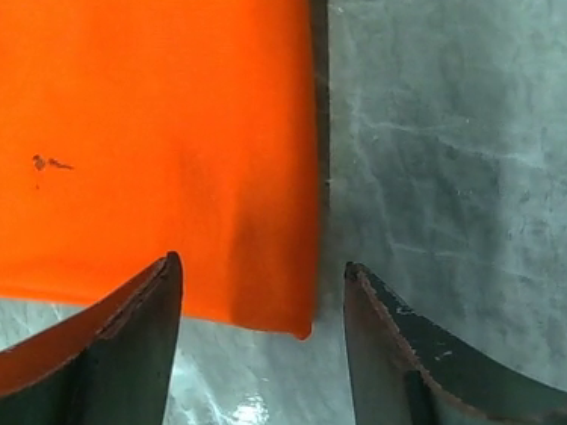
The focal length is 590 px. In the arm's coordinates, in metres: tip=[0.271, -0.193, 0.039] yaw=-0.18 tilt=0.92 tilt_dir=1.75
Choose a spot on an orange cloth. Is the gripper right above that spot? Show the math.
Orange cloth: at (61, 88)
Spot straight below the gripper: (298, 263)
Offset right in the image ~ -0.085 m
Offset up in the image ~ 0.053 m
Image right, in the arm's axes = (cos(yaw), sin(yaw)) = (cos(-0.18), sin(-0.18)) = (0.984, -0.179)
Image up, in the arm's axes = (-sin(yaw), cos(yaw)) = (0.179, 0.984)
Move = offset right * image right + offset up * image up = -0.085 * (0.984, -0.179) + 0.053 * (0.179, 0.984) = (-0.074, 0.067) m
New position = tip + move = (0.271, -0.193) + (-0.074, 0.067) = (0.197, -0.126) m
Distance to move = sqrt((-0.074)**2 + 0.067**2) = 0.100 m
Lined up (within 0.02 m)? 0.100 >= 0.02, so no
